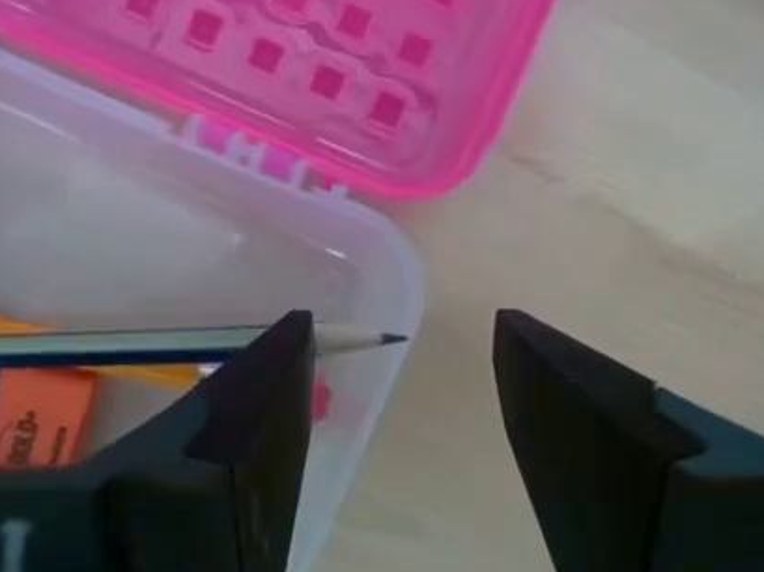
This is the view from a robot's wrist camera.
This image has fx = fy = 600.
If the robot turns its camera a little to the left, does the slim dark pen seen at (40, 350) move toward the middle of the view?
Yes.
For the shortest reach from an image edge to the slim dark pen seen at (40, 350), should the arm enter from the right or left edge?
Left.
